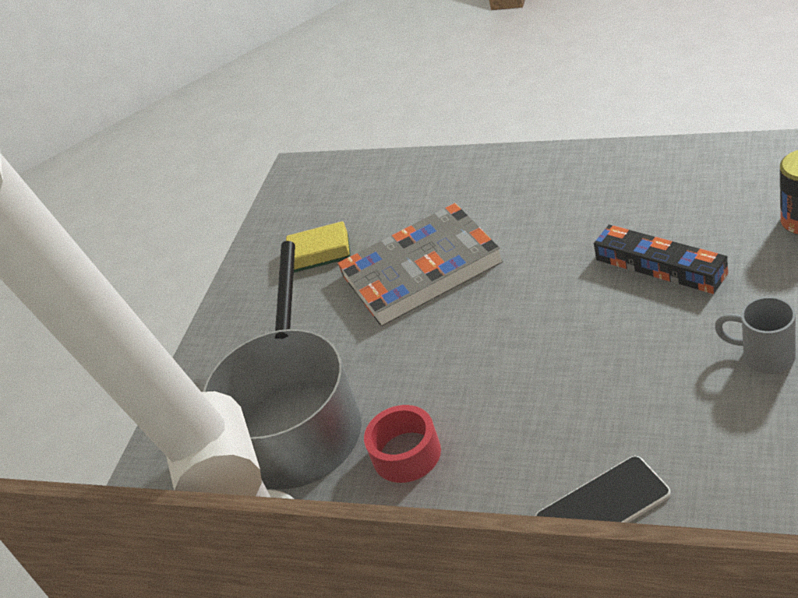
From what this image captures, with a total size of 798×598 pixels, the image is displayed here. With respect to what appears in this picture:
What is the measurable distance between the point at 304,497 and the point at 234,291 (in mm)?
480

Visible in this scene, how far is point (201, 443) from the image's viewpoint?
1279 mm

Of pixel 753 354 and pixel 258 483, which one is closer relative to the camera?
pixel 258 483

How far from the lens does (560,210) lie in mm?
1821

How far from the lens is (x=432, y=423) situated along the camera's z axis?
1492 millimetres

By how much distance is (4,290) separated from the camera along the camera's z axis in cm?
345.9

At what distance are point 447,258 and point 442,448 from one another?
0.36 meters

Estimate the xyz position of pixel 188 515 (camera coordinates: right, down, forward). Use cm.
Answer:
(-23.7, 24.5, 125.9)

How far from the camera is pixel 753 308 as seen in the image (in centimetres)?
147.7

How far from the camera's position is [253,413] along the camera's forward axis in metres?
1.65

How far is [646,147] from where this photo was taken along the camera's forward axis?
1.89 meters

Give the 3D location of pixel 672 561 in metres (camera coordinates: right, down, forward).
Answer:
(0.266, 0.255, 1.083)

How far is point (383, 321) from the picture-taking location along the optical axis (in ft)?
5.65

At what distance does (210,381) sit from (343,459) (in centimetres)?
21.7

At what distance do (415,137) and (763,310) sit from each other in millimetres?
2142

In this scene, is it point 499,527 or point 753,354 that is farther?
point 753,354

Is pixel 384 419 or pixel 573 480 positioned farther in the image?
pixel 384 419
